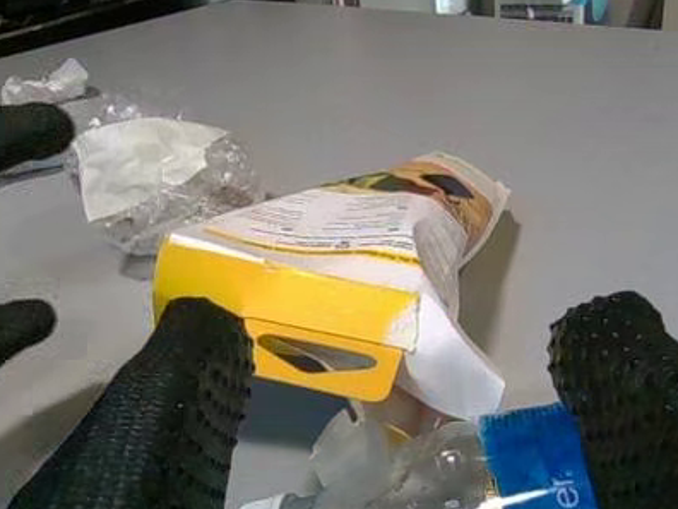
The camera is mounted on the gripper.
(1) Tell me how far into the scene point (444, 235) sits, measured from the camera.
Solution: 0.245 m
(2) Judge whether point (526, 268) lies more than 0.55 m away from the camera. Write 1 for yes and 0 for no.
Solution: 0
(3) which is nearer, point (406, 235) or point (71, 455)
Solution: Point (71, 455)
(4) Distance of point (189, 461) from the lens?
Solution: 0.073 m
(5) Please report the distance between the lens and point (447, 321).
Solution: 0.202 m
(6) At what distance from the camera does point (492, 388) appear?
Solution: 0.206 m
